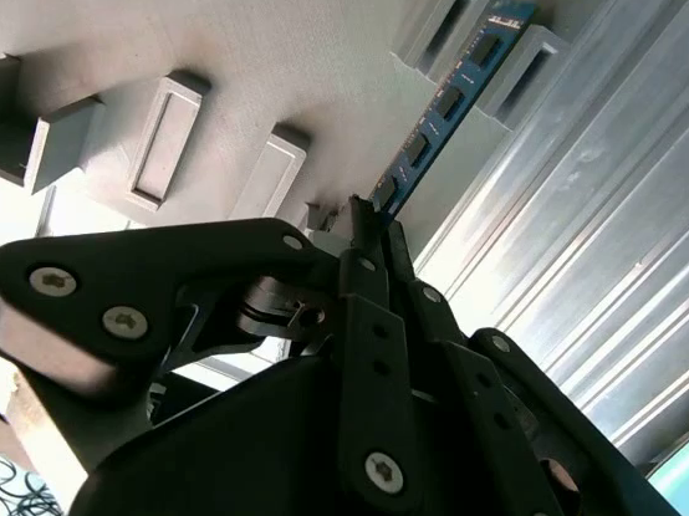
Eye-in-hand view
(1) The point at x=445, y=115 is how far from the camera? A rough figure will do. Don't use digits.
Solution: fifteen centimetres
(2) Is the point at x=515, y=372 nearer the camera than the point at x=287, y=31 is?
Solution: yes
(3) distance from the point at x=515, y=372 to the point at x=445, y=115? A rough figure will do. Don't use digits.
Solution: eight centimetres
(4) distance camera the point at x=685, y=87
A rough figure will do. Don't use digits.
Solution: twenty-one centimetres
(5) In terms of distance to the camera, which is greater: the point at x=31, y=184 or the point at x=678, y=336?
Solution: the point at x=678, y=336
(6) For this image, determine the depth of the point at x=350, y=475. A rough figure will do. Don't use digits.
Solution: six centimetres
